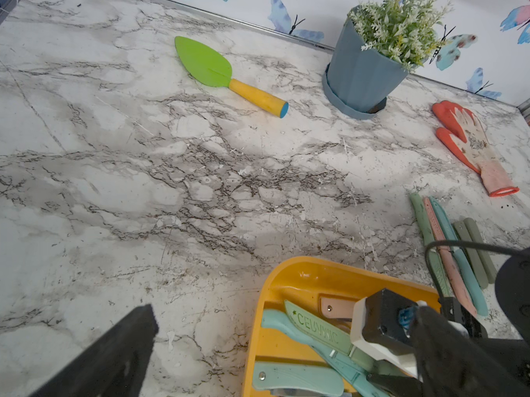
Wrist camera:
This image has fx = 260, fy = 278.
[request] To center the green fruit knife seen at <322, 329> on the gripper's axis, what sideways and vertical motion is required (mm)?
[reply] right 46 mm; down 179 mm
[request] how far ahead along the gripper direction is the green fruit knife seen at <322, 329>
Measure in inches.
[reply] 4 in
